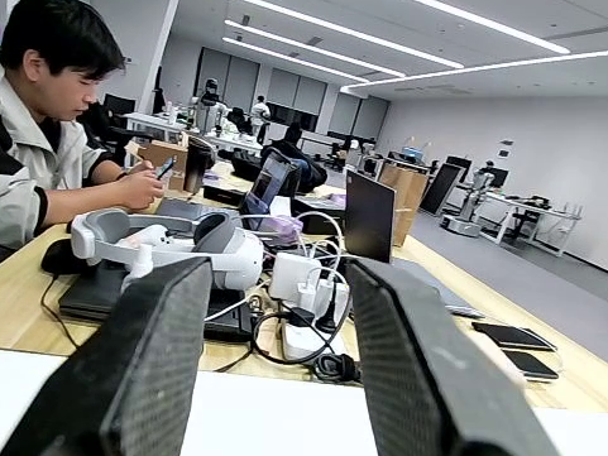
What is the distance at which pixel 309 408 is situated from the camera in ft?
1.44

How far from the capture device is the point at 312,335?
22.16 inches

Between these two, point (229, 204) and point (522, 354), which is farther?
point (229, 204)

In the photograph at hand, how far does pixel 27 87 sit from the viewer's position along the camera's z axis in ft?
2.69

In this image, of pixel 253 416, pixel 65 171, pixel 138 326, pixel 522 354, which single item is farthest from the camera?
pixel 65 171

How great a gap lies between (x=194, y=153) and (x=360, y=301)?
1377 millimetres

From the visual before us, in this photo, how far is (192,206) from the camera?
46.99 inches

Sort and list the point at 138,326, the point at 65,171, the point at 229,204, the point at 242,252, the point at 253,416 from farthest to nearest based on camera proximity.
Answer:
the point at 229,204 > the point at 65,171 > the point at 242,252 > the point at 253,416 > the point at 138,326

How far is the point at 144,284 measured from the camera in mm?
75

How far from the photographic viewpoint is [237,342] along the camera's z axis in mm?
538

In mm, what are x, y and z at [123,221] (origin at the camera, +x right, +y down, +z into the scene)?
(-319, -11, 661)

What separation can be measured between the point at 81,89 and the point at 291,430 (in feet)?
2.81

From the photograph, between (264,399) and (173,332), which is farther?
(264,399)

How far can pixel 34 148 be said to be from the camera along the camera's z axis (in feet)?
2.72

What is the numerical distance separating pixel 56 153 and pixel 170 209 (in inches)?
12.04

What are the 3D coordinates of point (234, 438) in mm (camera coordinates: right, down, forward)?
(-69, 210, 363)

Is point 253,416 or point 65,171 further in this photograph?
point 65,171

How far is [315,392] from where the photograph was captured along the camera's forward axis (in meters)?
0.47

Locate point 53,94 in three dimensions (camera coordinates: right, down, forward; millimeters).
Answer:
(-552, -294, 839)

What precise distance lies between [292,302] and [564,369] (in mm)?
564

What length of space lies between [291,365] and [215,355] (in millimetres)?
105

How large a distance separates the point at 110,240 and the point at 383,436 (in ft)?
2.11

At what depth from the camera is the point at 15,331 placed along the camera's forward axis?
0.43 metres
